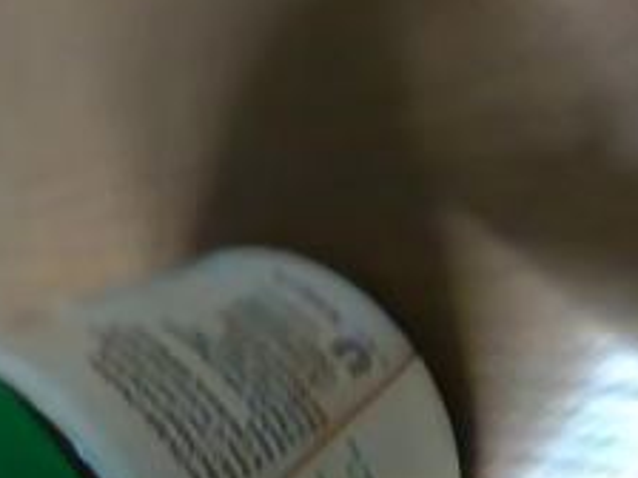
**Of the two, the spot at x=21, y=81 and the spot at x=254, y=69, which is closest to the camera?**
the spot at x=254, y=69

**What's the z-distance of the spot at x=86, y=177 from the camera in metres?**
0.178 m

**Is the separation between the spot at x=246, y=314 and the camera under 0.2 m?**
yes

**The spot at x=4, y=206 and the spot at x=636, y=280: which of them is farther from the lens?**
the spot at x=4, y=206

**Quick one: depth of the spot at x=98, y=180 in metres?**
0.176 m

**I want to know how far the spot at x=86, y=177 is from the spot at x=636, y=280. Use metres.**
0.106 m

